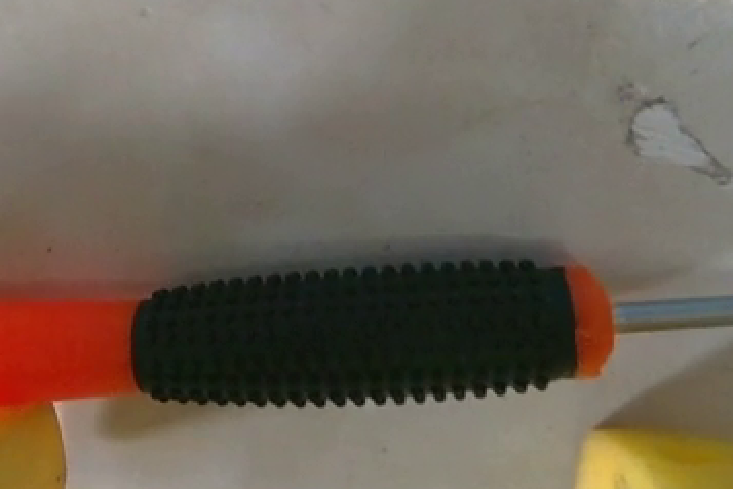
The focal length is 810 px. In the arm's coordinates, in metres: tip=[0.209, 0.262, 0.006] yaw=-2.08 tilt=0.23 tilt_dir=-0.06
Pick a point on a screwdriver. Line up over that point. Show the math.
Screwdriver: pixel (286, 337)
Going straight down, the gripper lands at: (330, 439)
Offset right in the image ≈ -0.003 m
Offset up in the image ≈ 0.018 m
Image right, in the arm's axes = (cos(yaw), sin(yaw)) = (cos(-2.08), sin(-2.08)) = (-0.487, -0.873)
Image up, in the arm's axes = (-sin(yaw), cos(yaw)) = (0.873, -0.487)
Move = offset right × image right + offset up × image up = -0.003 × (-0.487, -0.873) + 0.018 × (0.873, -0.487) = (0.017, -0.006) m
New position = tip + move = (0.209, 0.262) + (0.017, -0.006) = (0.226, 0.256) m
Length of the move = √(0.017² + (-0.006)²) = 0.018 m
Lined up before the move (within 0.02 m)? 0.018 < 0.02, so yes
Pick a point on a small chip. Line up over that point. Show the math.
Small chip: pixel (674, 136)
Going straight down, the gripper lands at: (330, 439)
Offset right in the image ≈ 0.035 m
Offset up in the image ≈ 0.036 m
Image right, in the arm's axes = (cos(yaw), sin(yaw)) = (cos(-2.08), sin(-2.08)) = (-0.487, -0.873)
Image up, in the arm's axes = (-sin(yaw), cos(yaw)) = (0.873, -0.487)
Move = offset right × image right + offset up × image up = 0.035 × (-0.487, -0.873) + 0.036 × (0.873, -0.487) = (0.014, -0.048) m
New position = tip + move = (0.209, 0.262) + (0.014, -0.048) = (0.223, 0.214) m
Length of the move = √(0.014² + (-0.048)²) = 0.050 m
Lined up before the move (within 0.02 m)? 0.050 ≥ 0.02, so no
